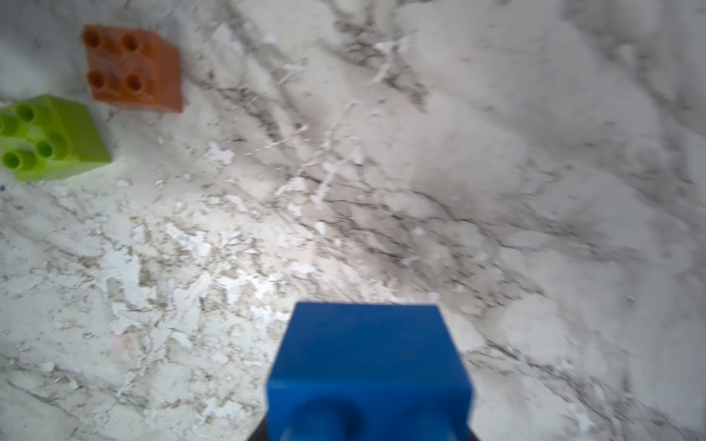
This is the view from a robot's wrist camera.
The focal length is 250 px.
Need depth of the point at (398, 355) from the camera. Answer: It's about 2.5in away.
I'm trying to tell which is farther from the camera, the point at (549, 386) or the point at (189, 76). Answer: the point at (549, 386)
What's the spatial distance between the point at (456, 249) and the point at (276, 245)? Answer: Straight line: 4.7in.
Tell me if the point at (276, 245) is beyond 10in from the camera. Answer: Nope
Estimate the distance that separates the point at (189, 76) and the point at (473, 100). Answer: approx 6.6in
